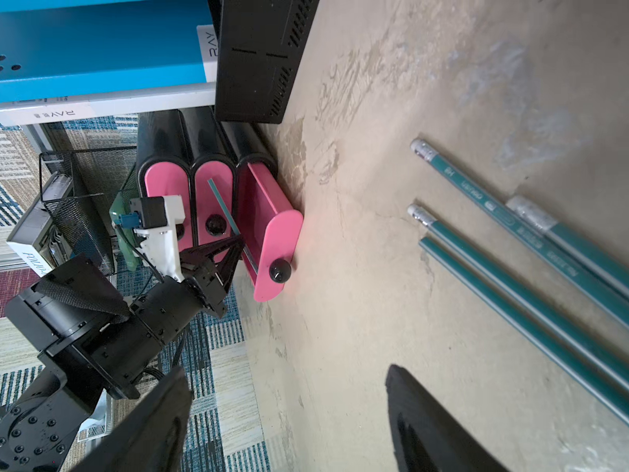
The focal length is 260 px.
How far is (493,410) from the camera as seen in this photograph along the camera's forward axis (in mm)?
158

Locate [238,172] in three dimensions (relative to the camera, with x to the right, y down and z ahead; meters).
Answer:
(-0.107, -0.083, 0.360)

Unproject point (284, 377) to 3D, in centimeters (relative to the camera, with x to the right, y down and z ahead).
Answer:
(-5.5, 23.5, 47.3)

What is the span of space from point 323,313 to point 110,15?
0.391 m

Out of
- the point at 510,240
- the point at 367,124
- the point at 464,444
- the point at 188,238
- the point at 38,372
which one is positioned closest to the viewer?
the point at 464,444

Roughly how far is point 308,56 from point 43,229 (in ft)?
1.843

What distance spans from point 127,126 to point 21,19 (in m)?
0.321

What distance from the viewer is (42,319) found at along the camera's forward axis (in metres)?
0.213

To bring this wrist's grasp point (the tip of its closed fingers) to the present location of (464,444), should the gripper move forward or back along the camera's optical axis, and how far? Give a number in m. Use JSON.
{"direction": "back", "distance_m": 0.028}

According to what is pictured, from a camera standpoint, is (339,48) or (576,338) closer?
(576,338)

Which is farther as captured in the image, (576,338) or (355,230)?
(355,230)

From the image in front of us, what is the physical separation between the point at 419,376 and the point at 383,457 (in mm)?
105

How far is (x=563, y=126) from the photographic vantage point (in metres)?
0.119

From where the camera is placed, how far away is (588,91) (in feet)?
0.366

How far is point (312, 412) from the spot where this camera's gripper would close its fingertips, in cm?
34.2

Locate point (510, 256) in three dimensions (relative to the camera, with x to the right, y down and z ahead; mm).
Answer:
(95, 9, 141)

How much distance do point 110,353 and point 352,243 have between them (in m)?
0.250

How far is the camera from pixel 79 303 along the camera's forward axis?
0.219m

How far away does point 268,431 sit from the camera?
0.640 metres

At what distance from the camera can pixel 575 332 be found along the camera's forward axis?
0.121 m

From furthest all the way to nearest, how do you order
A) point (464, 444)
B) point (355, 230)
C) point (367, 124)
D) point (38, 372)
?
point (38, 372) > point (355, 230) > point (367, 124) > point (464, 444)

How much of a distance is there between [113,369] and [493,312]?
307 mm

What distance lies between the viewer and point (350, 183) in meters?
0.244

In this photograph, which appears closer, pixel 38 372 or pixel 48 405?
pixel 48 405

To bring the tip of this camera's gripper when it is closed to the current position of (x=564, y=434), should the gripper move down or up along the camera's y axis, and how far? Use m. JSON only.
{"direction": "down", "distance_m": 0.032}

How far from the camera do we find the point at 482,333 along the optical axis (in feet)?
0.517

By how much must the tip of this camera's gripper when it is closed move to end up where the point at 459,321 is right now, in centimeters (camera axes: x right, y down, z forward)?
(9.5, -0.2, 7.4)
